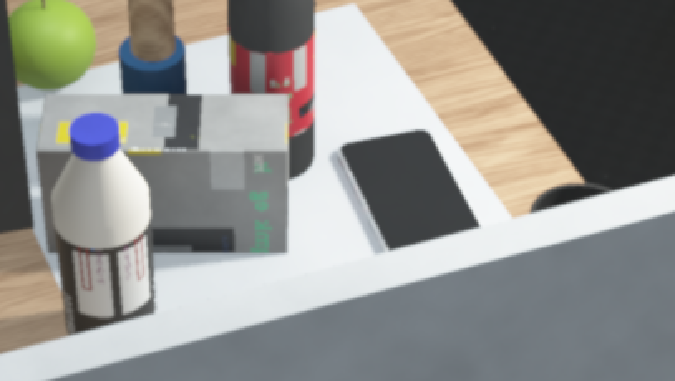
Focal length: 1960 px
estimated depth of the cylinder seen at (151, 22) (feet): 4
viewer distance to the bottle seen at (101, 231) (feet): 4
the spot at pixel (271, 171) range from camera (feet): 4
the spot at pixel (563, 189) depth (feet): 4
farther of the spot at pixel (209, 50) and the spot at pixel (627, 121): spot at pixel (627, 121)
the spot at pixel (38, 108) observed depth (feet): 5
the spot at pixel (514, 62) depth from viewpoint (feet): 9
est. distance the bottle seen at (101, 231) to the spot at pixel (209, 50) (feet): 1
